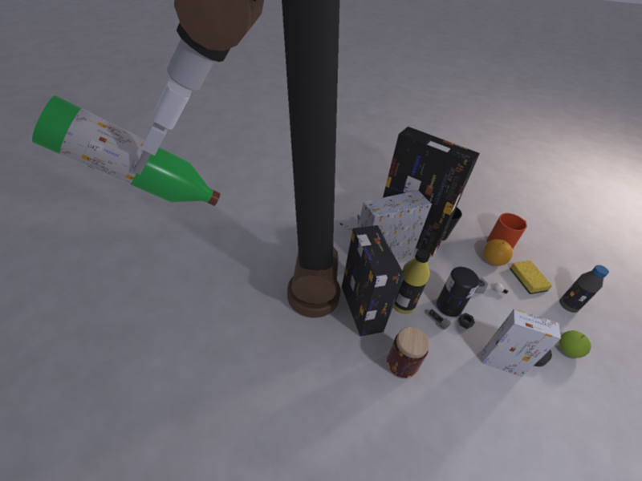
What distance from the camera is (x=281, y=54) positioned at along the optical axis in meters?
2.169

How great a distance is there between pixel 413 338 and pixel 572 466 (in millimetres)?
370

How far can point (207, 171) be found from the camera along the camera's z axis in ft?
4.204

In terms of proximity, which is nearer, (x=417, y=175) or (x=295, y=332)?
(x=295, y=332)

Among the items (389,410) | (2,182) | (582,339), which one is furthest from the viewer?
(2,182)

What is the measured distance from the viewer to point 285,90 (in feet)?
5.964

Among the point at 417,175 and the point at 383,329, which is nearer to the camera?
the point at 383,329

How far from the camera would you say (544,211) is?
127.7 cm

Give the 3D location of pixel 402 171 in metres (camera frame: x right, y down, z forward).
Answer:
(0.214, -0.180, 0.974)

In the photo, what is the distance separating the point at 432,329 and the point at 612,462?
1.327 ft

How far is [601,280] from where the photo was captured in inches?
35.07

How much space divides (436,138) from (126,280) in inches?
33.42

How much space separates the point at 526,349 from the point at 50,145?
3.144 feet

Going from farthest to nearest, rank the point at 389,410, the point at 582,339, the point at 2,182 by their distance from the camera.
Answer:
the point at 2,182 > the point at 582,339 > the point at 389,410

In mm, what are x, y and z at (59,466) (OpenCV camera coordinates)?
(-446, 386, 633)

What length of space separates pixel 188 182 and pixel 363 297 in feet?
1.402

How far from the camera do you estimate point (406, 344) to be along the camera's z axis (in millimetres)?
743

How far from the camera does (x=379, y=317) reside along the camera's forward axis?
825mm

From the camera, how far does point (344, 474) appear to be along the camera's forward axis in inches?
25.94

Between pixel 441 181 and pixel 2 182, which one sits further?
pixel 2 182

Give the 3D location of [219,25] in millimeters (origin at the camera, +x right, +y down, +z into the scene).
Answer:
(-139, -295, 507)

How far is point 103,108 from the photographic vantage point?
1536 millimetres

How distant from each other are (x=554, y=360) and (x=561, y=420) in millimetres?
144
